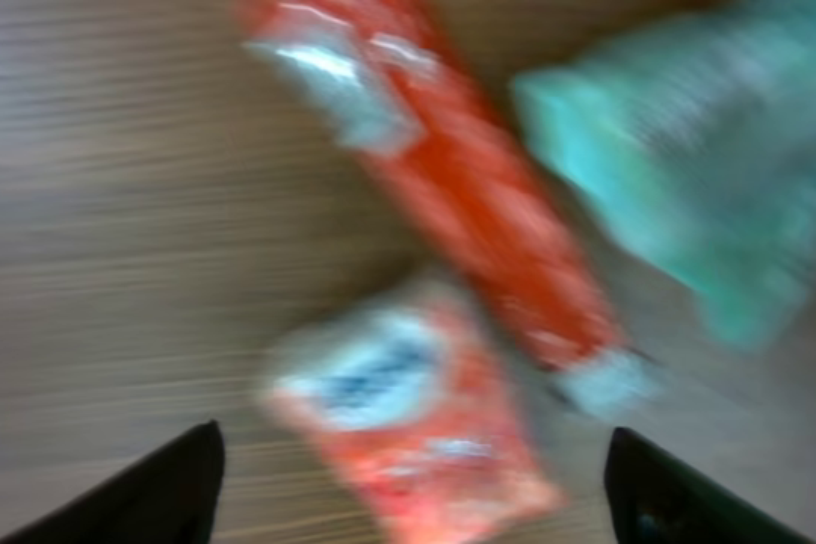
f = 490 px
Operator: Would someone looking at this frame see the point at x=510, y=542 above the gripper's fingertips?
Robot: no
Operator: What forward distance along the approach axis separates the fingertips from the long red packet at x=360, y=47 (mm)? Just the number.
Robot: 56
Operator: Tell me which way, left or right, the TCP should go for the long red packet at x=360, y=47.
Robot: left
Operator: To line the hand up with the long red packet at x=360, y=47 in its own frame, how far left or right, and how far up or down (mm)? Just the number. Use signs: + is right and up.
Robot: -13, 71
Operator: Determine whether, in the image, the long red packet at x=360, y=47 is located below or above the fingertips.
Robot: above
